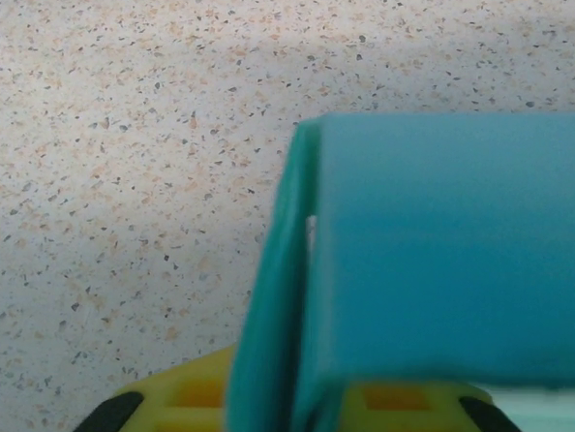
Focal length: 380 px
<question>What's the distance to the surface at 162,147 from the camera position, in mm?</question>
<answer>Approximately 163 millimetres</answer>
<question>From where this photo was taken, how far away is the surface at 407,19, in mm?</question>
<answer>Approximately 181 millimetres</answer>
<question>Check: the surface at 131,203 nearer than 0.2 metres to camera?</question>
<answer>Yes</answer>
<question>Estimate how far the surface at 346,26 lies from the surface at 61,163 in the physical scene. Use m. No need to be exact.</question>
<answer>Approximately 0.15 metres</answer>
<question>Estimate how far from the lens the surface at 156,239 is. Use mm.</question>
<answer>Approximately 146 millimetres</answer>
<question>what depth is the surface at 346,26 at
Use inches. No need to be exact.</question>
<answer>Approximately 7 inches</answer>
